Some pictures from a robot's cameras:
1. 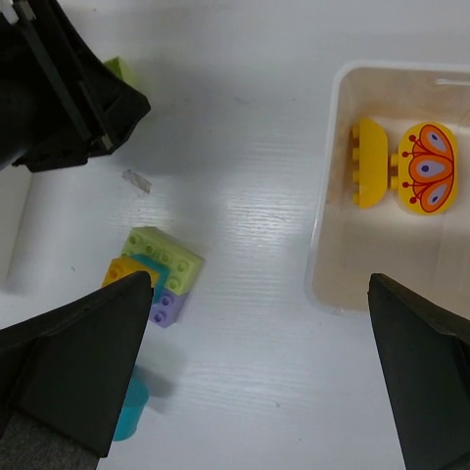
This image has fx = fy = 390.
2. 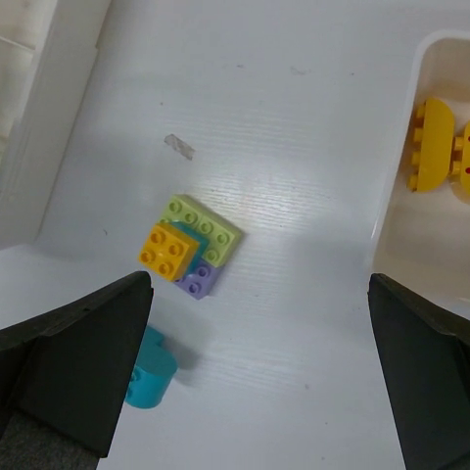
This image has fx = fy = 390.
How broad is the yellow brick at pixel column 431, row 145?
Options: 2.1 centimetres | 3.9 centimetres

2.1 centimetres

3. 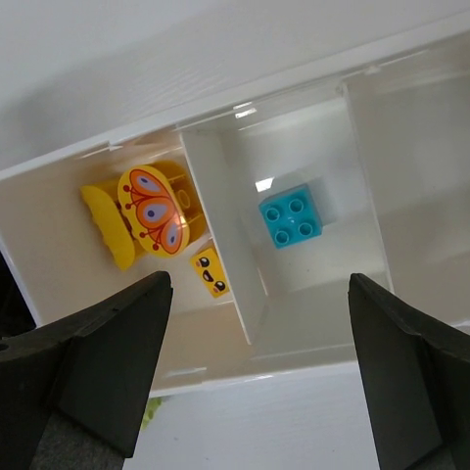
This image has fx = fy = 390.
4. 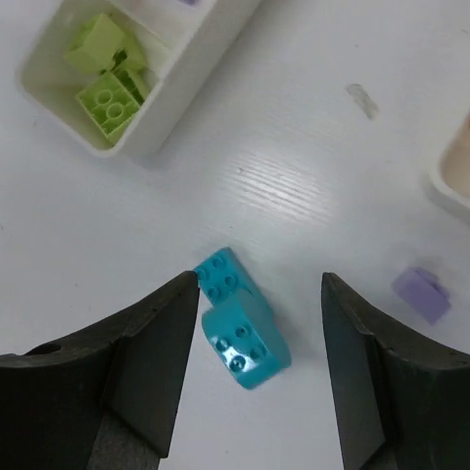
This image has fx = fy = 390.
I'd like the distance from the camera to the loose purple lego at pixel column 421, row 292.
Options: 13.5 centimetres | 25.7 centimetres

25.7 centimetres

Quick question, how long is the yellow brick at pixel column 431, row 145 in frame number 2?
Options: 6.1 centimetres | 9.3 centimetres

6.1 centimetres

